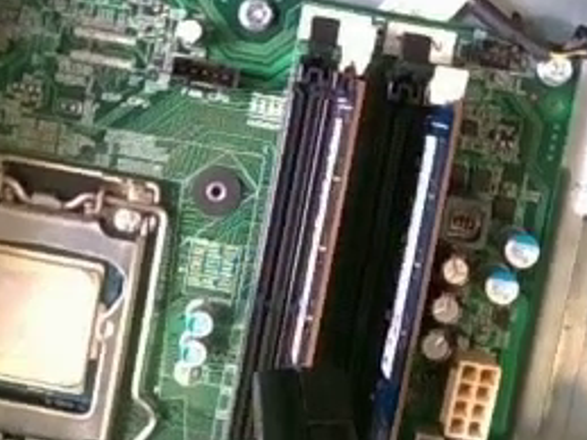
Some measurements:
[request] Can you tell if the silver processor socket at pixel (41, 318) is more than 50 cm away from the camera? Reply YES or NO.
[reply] NO.
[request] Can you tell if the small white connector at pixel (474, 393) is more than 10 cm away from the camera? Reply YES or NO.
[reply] YES.
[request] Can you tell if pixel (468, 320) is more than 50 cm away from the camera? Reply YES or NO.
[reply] NO.
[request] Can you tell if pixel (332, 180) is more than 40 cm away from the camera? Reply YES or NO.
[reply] NO.
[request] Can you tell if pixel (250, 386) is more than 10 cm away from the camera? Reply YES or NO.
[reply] YES.
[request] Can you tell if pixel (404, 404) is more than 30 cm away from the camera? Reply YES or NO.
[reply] NO.
